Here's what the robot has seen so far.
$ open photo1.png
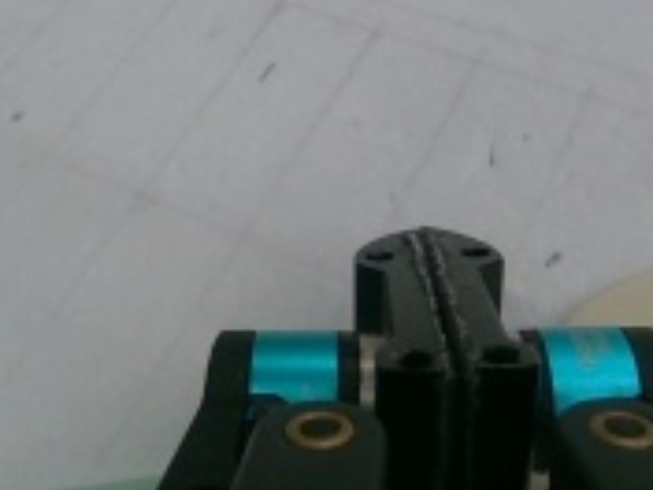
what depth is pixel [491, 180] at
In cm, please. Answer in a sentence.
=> The depth of pixel [491, 180] is 13 cm.
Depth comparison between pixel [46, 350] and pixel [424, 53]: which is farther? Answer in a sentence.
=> Of the two, pixel [46, 350] and pixel [424, 53], the farther is pixel [424, 53].
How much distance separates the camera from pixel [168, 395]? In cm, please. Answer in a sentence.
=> The range from the camera to pixel [168, 395] is 11 cm.
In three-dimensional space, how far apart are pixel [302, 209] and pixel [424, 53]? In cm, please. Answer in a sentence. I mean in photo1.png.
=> The distance separating pixel [302, 209] and pixel [424, 53] is roughly 4 cm.
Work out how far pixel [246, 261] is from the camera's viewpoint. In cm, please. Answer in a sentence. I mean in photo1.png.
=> Relative to the camera, pixel [246, 261] sits at a depth of 13 cm.
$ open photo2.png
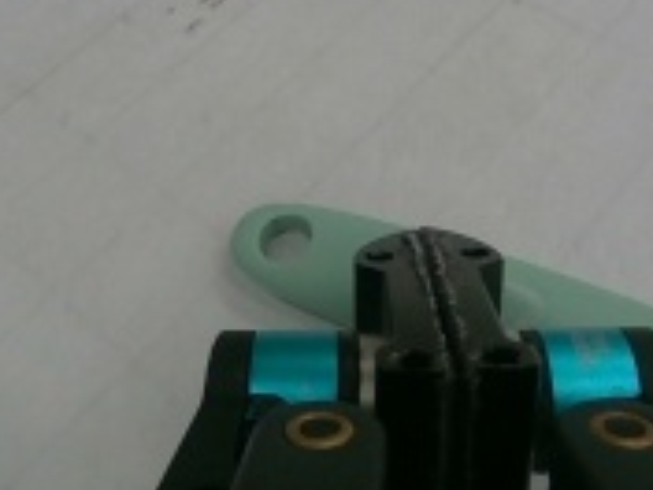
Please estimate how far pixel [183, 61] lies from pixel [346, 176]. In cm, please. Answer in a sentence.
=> In the real scene, pixel [183, 61] and pixel [346, 176] are separated by 4 cm, point to point.
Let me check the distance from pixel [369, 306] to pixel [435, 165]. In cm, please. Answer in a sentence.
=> distance from pixel [369, 306] to pixel [435, 165] is roughly 4 cm
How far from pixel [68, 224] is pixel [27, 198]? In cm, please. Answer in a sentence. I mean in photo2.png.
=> The distance of pixel [27, 198] from pixel [68, 224] is about 1 cm.
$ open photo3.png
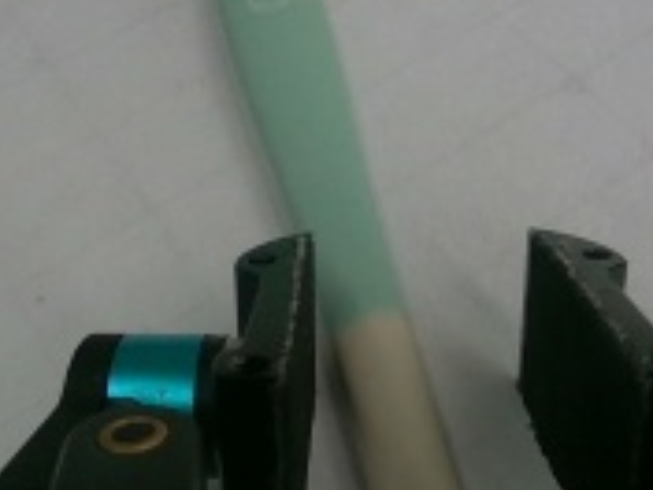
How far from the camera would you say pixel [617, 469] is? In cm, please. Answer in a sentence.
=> Relative to the camera, pixel [617, 469] sits at a depth of 7 cm.
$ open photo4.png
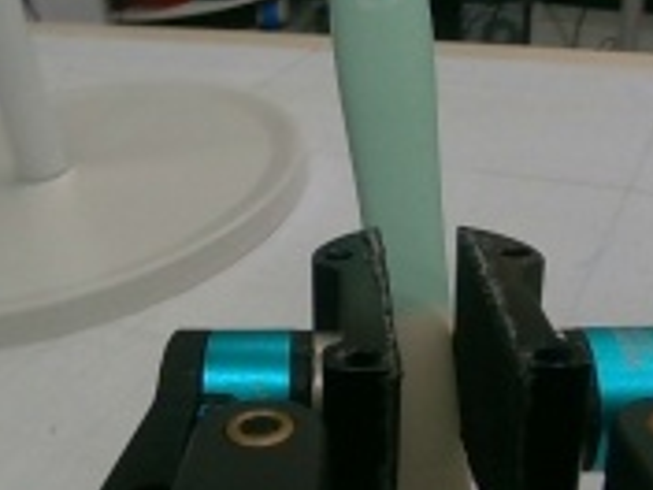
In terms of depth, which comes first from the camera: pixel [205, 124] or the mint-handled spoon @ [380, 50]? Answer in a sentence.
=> The nearer to the camera, of pixel [205, 124] and the mint-handled spoon @ [380, 50], is the mint-handled spoon @ [380, 50].
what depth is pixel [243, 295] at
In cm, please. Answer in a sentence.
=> In camera coordinates, pixel [243, 295] has a depth of 26 cm.
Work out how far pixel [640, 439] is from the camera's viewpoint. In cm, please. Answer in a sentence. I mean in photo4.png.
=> The camera's distance to pixel [640, 439] comes out to 7 cm.
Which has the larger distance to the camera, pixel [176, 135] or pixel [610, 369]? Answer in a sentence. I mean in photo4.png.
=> From the camera's viewpoint, the farther of pixel [176, 135] and pixel [610, 369] is pixel [176, 135].
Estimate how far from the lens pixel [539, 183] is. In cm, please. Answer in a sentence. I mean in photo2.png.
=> The camera sees pixel [539, 183] at a depth of 13 cm.
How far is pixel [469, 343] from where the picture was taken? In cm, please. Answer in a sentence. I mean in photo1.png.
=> The camera's distance to pixel [469, 343] comes out to 8 cm.
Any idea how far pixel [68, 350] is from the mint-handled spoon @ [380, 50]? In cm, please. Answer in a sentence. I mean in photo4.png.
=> A straight line from pixel [68, 350] to the mint-handled spoon @ [380, 50] would be 14 cm long.
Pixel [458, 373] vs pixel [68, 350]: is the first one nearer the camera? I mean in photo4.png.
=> yep
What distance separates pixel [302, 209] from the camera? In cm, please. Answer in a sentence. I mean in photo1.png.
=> Relative to the camera, pixel [302, 209] sits at a depth of 13 cm.
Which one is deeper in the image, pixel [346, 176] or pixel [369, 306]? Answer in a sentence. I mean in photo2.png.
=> Of pixel [369, 306] and pixel [346, 176], the more distant from the viewpoint is pixel [346, 176].
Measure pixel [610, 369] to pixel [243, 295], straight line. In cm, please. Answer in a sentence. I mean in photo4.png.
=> In the real scene, pixel [610, 369] and pixel [243, 295] are separated by 19 cm, point to point.
